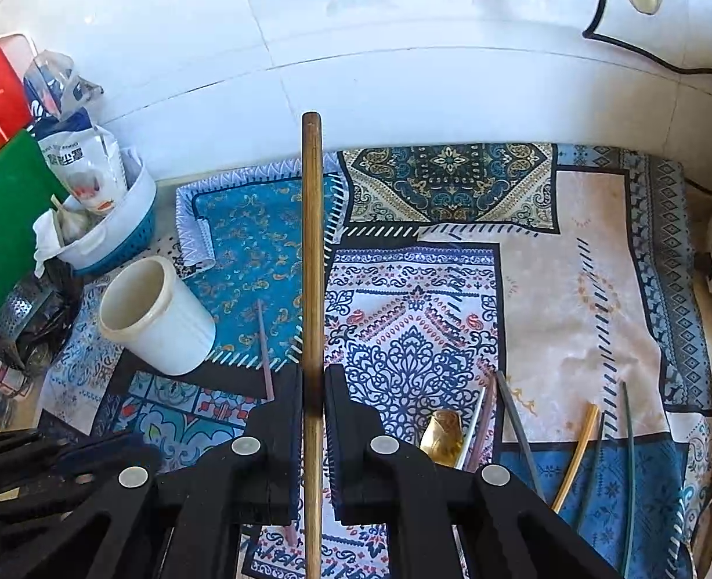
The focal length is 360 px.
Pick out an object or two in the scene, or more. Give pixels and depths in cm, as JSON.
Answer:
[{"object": "gold spoon", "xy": [442, 438], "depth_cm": 24.0}, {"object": "blue-and-white basket", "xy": [114, 241], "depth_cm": 36.8}, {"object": "brown wooden chopstick", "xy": [311, 252], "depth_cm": 12.1}, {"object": "maroon chopstick", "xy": [265, 351], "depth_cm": 32.3}, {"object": "white cup", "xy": [155, 316], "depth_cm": 25.5}]

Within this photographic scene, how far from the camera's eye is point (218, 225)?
44.4cm

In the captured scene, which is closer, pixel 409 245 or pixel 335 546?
pixel 335 546

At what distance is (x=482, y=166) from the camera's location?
0.353m

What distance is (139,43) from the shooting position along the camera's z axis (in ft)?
0.931

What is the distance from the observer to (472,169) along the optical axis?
360 millimetres

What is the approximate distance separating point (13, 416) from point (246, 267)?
436 millimetres

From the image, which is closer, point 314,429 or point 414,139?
point 314,429

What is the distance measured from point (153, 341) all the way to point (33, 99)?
12.42 inches

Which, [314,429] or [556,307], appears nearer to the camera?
[314,429]

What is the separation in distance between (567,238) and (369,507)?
36.2cm

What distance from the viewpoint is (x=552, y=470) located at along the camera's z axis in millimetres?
218

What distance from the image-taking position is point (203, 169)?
0.448 m

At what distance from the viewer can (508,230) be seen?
34.2 cm

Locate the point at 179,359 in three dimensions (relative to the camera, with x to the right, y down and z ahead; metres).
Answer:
(-0.165, 0.067, 0.304)

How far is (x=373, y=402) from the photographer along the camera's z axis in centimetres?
27.9

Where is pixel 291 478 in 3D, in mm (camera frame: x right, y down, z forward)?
(-13, 41, 69)

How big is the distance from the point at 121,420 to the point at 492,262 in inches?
16.30
